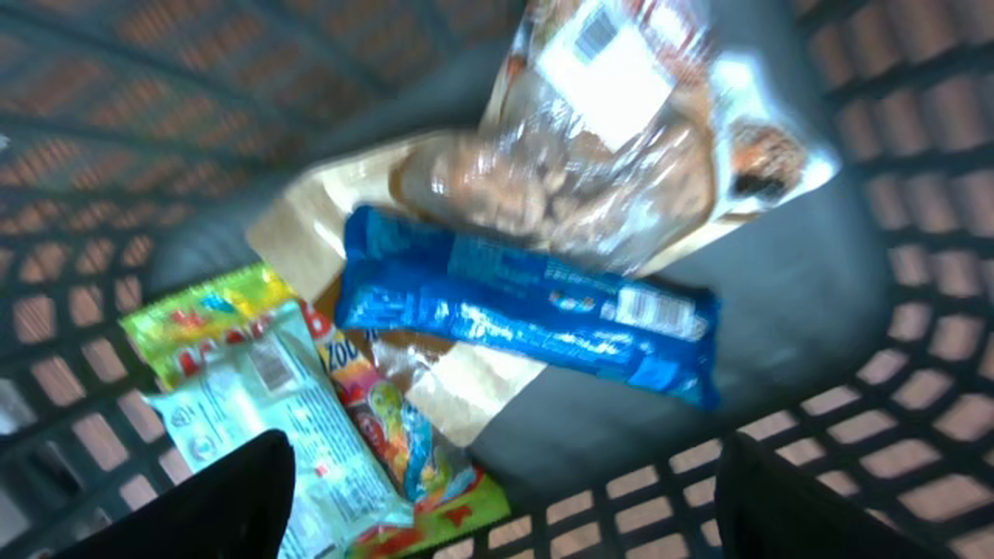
Question: How far off are the gripper fingertips from the blue packet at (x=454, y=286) (metres)? Tell me briefly.
Answer: Approximately 0.14 m.

